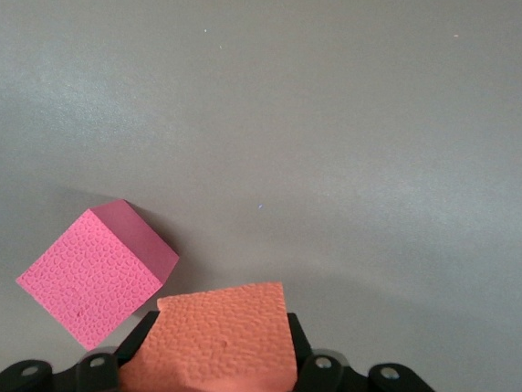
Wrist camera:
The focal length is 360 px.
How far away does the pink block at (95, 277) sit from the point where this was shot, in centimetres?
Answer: It's about 19.8 centimetres away.
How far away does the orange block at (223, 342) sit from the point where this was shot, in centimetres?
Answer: It's about 11.7 centimetres away.
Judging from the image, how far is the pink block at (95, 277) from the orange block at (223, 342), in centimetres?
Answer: approx 11.2 centimetres
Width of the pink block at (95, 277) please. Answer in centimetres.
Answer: It measures about 8.0 centimetres.
